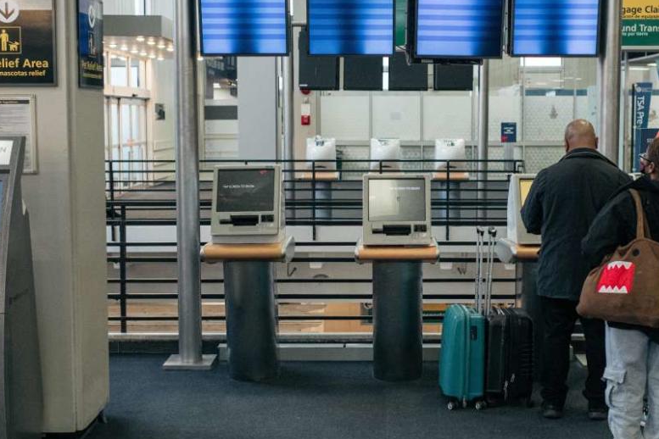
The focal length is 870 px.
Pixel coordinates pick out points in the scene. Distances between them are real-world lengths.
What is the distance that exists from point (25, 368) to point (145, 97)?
1682 cm

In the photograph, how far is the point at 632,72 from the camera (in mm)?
19557

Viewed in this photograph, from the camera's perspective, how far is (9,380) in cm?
369

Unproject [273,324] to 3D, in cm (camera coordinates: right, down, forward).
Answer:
(-33, 63, 532)

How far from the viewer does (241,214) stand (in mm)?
5655

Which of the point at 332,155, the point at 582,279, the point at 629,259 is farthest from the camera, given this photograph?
the point at 332,155

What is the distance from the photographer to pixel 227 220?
5698 mm

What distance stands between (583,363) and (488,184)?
1166 centimetres

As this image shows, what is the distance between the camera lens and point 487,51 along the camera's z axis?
5256 millimetres

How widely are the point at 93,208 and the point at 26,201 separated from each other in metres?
0.33

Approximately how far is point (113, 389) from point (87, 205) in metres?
1.35

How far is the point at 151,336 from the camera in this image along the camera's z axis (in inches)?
230

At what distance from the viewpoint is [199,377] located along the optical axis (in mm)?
5323

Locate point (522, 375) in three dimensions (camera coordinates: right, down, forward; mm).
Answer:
(1036, 837, 4646)

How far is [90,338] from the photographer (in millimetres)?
4283

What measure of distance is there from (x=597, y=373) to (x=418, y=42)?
2213mm

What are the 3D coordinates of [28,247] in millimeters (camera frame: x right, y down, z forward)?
(-1312, 123, 3926)

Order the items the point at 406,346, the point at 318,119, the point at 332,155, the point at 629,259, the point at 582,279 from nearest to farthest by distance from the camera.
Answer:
1. the point at 629,259
2. the point at 582,279
3. the point at 406,346
4. the point at 332,155
5. the point at 318,119

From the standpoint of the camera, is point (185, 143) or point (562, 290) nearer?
point (562, 290)

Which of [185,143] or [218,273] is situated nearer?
[185,143]

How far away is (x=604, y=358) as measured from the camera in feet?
14.4

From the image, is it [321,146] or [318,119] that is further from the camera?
[318,119]

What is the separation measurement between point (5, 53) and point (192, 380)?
2.19 meters
